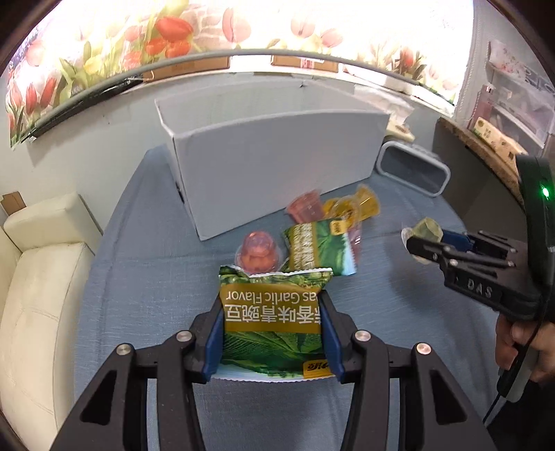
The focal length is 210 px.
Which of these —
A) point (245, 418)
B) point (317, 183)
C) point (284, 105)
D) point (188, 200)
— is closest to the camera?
point (245, 418)

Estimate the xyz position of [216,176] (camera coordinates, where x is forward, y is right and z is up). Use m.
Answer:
(0.173, -0.049, 0.054)

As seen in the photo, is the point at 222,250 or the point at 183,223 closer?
the point at 222,250

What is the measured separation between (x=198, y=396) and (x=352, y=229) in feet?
0.658

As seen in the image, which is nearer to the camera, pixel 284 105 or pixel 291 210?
pixel 291 210

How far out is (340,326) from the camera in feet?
0.271

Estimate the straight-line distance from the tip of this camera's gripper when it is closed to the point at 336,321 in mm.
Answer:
52

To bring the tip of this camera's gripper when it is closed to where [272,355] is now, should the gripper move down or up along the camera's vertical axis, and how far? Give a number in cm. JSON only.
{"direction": "down", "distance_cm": 1.9}

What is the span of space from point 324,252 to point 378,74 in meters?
0.630

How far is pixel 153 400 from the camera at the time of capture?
115 millimetres

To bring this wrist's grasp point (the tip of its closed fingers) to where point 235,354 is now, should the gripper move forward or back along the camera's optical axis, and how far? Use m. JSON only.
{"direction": "back", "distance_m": 0.041}

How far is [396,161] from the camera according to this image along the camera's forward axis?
303mm

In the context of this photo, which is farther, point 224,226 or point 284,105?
point 284,105

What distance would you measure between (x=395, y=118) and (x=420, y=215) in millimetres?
206

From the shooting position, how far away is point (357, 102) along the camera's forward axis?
0.269 m

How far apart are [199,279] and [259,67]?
1.719 feet

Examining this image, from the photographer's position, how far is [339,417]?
118 mm

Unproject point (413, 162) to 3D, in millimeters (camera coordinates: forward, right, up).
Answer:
(287, 235, 130)

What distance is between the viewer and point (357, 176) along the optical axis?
29.8 centimetres

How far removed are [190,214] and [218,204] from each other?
35mm

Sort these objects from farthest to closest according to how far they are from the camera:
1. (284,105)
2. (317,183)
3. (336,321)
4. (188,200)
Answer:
1. (284,105)
2. (317,183)
3. (188,200)
4. (336,321)

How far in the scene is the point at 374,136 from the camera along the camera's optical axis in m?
0.249

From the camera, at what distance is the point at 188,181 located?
6.36 inches

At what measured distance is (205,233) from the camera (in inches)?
8.42

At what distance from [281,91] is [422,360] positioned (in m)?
0.426

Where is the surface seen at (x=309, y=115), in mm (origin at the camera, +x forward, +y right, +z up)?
(175, 33, 117)

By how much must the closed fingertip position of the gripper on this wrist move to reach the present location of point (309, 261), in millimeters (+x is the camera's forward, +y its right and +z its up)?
(48, 30, 16)
